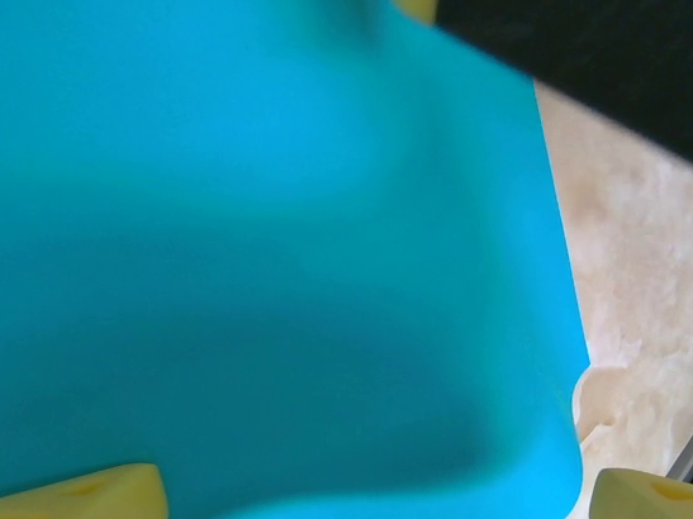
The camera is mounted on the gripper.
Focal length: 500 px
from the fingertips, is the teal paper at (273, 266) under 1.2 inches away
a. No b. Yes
a
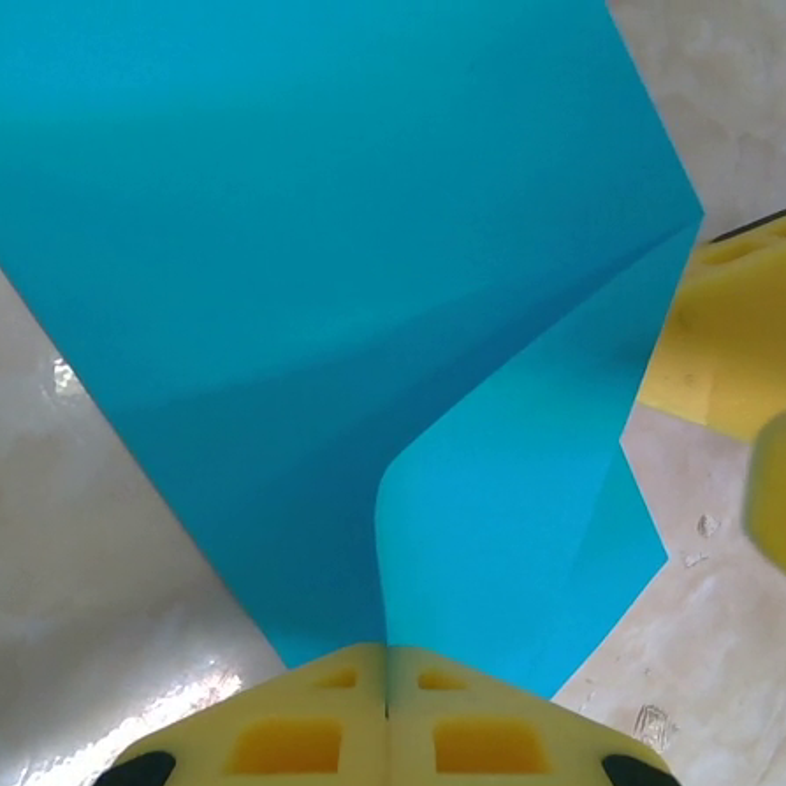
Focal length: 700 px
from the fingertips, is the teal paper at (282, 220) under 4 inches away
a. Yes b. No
a
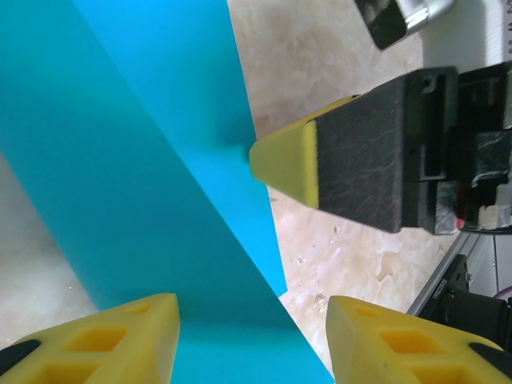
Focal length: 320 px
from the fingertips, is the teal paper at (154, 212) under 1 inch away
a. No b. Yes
a
